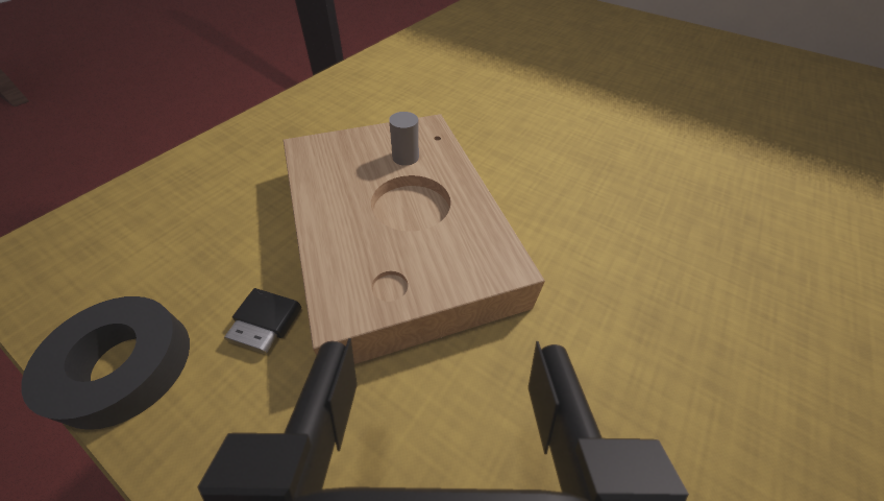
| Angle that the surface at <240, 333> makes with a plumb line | 90 degrees |
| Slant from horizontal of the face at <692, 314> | 0 degrees |
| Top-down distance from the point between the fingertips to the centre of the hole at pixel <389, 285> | 6.9 cm |
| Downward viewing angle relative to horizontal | 51 degrees |
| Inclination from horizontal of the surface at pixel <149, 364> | 1 degree |
